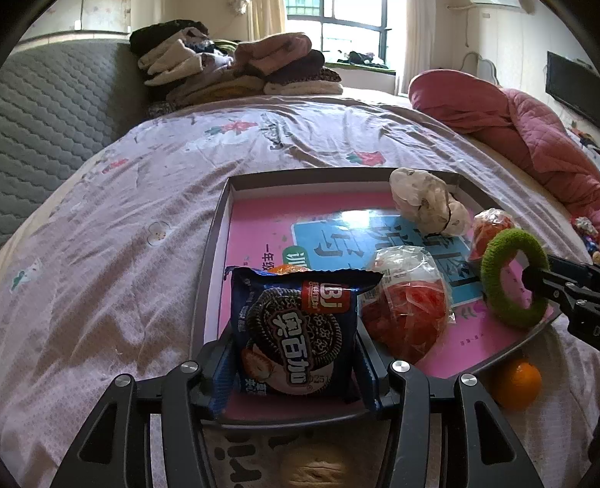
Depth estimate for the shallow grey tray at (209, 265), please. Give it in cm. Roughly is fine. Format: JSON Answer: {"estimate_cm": 15}
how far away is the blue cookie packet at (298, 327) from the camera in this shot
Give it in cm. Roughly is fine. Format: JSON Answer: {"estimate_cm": 9}
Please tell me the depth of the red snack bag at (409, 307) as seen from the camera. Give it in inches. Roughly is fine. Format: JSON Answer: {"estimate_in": 4}
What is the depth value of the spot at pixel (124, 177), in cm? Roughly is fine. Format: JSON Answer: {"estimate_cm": 32}
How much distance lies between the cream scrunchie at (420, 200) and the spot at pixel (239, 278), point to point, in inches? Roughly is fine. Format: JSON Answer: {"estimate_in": 6}
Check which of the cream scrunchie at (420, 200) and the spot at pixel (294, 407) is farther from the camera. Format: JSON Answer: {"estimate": "cream scrunchie at (420, 200)"}
